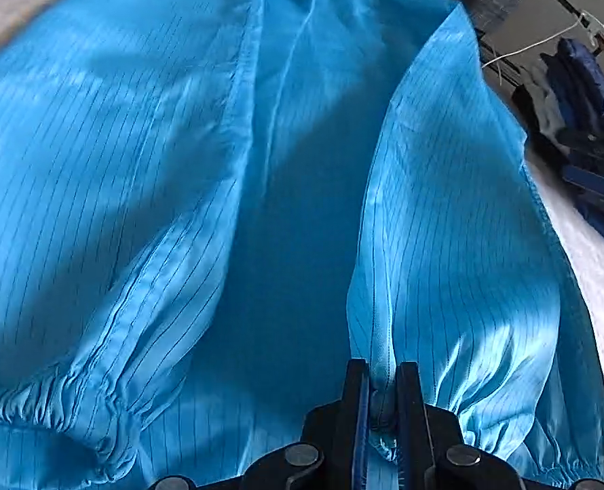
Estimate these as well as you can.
the spot at pixel (168, 416) depth: 0.132 m
farther from lens, the spot at pixel (583, 202) or the spot at pixel (256, 265): the spot at pixel (583, 202)
measured depth of the spot at pixel (344, 83): 0.303 m
